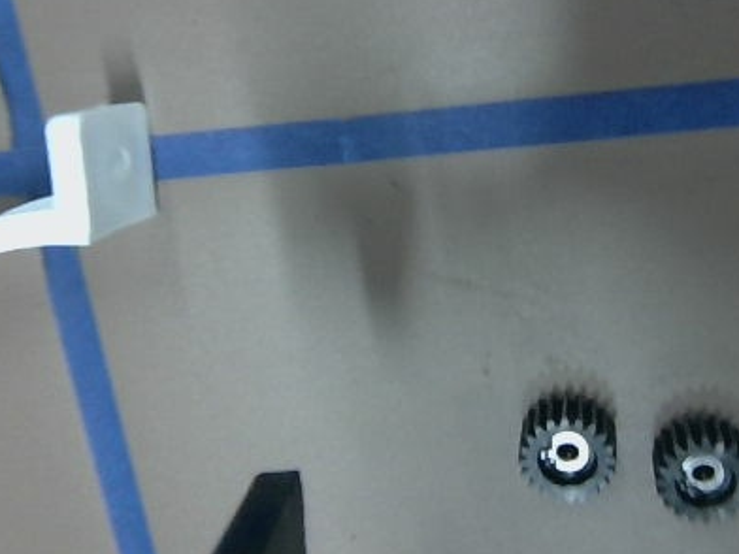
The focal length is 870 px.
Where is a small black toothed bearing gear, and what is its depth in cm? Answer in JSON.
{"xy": [570, 441], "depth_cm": 20.8}
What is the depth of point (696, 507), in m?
0.209
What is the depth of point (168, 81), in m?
0.201
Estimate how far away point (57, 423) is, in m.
0.223
